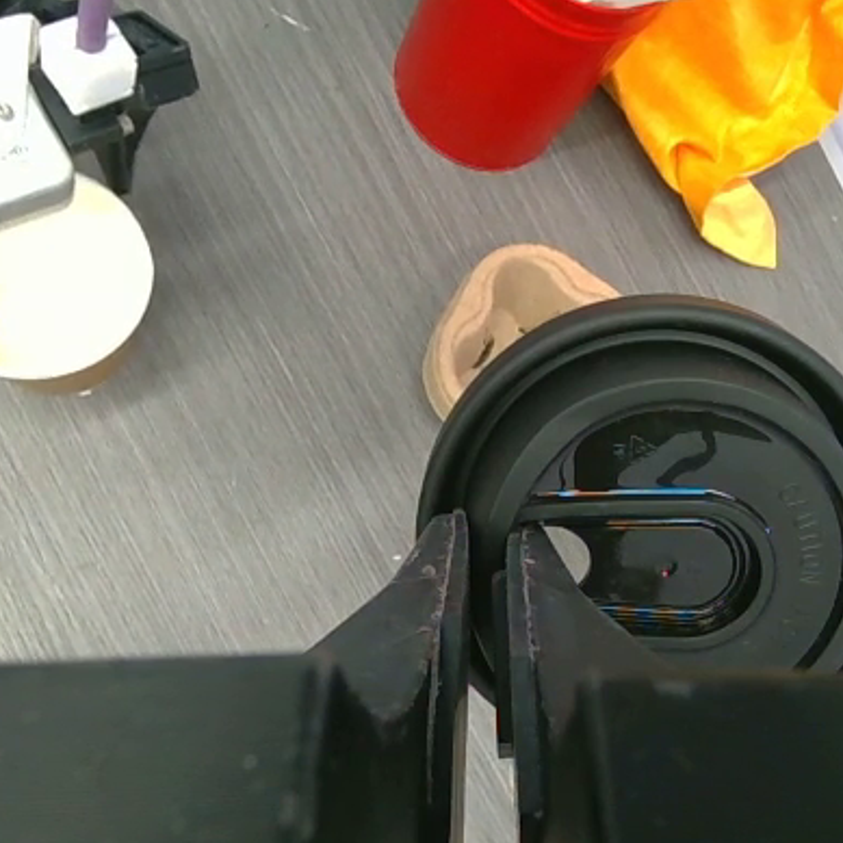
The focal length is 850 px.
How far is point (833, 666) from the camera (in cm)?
14.8
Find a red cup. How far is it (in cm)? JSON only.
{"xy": [501, 59], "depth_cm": 41.0}
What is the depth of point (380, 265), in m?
0.473
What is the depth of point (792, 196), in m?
0.591
